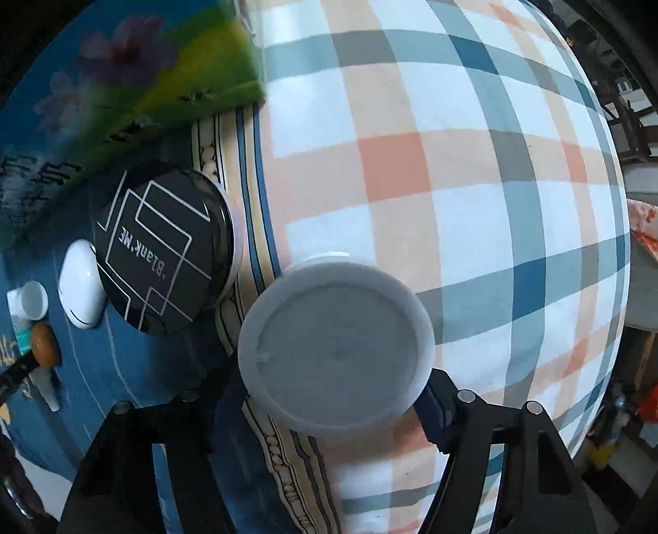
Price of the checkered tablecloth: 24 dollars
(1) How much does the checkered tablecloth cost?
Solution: The checkered tablecloth costs 24 dollars.
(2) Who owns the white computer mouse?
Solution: Can't tell from the photo.
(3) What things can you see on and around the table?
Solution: White round container, black-topped round container, white mouse, checkered cloth, blue patterned cloth, floral-printed item, small tube, gripper
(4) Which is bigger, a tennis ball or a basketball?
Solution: A basketball
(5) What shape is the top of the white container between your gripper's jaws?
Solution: It is round.
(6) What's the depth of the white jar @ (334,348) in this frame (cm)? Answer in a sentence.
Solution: It's roughly 6.8 cm from the lens.
